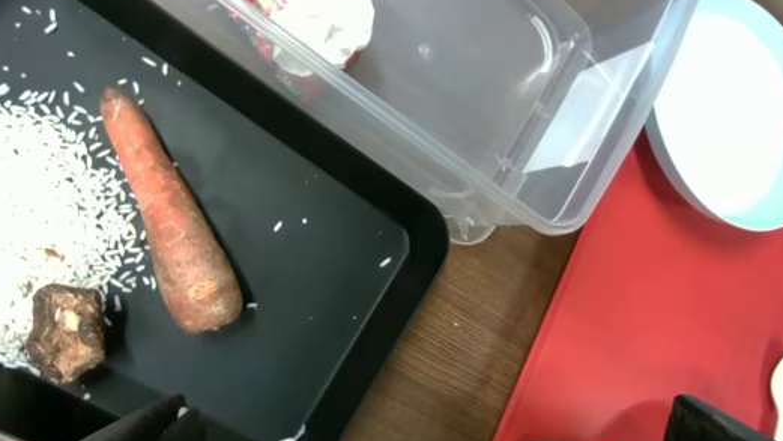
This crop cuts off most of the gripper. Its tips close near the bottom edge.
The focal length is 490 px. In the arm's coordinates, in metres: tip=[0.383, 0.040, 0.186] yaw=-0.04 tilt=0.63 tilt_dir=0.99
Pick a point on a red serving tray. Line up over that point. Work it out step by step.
Red serving tray: at (674, 322)
Where the gripper would land: (312, 329)
Error right in the image ≈ 0.271 m
Error up in the image ≈ -0.002 m
Image right, in the arm's axes = (cos(yaw), sin(yaw)) = (cos(-0.04), sin(-0.04)) = (0.999, -0.040)
Image up, in the arm's axes = (-sin(yaw), cos(yaw)) = (0.040, 0.999)
Move = error right × image right + error up × image up = 0.271 × (0.999, -0.040) + (-0.002) × (0.040, 0.999) = (0.271, -0.013) m
Target = tip + move = (0.383, 0.040) + (0.271, -0.013) = (0.654, 0.027) m
Length of the move = √(0.271² + (-0.013)²) = 0.271 m
Lined up before moving (within 0.02 m)? 0.271 ≥ 0.02, so no
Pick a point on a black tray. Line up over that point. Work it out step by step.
Black tray: at (328, 247)
Where the gripper would land: (312, 329)
Error right in the image ≈ 0.008 m
Error up in the image ≈ 0.046 m
Image right, in the arm's axes = (cos(yaw), sin(yaw)) = (cos(-0.04), sin(-0.04)) = (0.999, -0.040)
Image up, in the arm's axes = (-sin(yaw), cos(yaw)) = (0.040, 0.999)
Move = error right × image right + error up × image up = 0.008 × (0.999, -0.040) + 0.046 × (0.040, 0.999) = (0.010, 0.046) m
Target = tip + move = (0.383, 0.040) + (0.010, 0.046) = (0.393, 0.086) m
Length of the move = √(0.010² + 0.046²) = 0.047 m
Lined up before moving (within 0.02 m)? 0.047 ≥ 0.02, so no
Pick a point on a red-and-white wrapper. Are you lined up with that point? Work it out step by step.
Red-and-white wrapper: at (313, 12)
Where the gripper would land: (312, 329)
Error right in the image ≈ -0.009 m
Error up in the image ≈ 0.158 m
Image right, in the arm's axes = (cos(yaw), sin(yaw)) = (cos(-0.04), sin(-0.04)) = (0.999, -0.040)
Image up, in the arm's axes = (-sin(yaw), cos(yaw)) = (0.040, 0.999)
Move = error right × image right + error up × image up = -0.009 × (0.999, -0.040) + 0.158 × (0.040, 0.999) = (-0.003, 0.158) m
Target = tip + move = (0.383, 0.040) + (-0.003, 0.158) = (0.380, 0.198) m
Length of the move = √((-0.003)² + 0.158²) = 0.158 m
Lined up (within 0.02 m)? 0.158 ≥ 0.02, so no
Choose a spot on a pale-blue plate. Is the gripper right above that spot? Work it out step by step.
Pale-blue plate: at (741, 104)
Where the gripper would land: (312, 329)
Error right in the image ≈ 0.332 m
Error up in the image ≈ 0.172 m
Image right, in the arm's axes = (cos(yaw), sin(yaw)) = (cos(-0.04), sin(-0.04)) = (0.999, -0.040)
Image up, in the arm's axes = (-sin(yaw), cos(yaw)) = (0.040, 0.999)
Move = error right × image right + error up × image up = 0.332 × (0.999, -0.040) + 0.172 × (0.040, 0.999) = (0.339, 0.159) m
Target = tip + move = (0.383, 0.040) + (0.339, 0.159) = (0.722, 0.199) m
Length of the move = √(0.339² + 0.159²) = 0.374 m
Lined up (within 0.02 m)? 0.374 ≥ 0.02, so no
